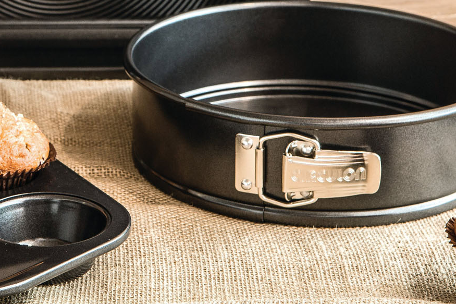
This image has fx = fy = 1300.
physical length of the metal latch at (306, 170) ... 8.7 cm
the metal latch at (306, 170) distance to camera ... 77.4 cm
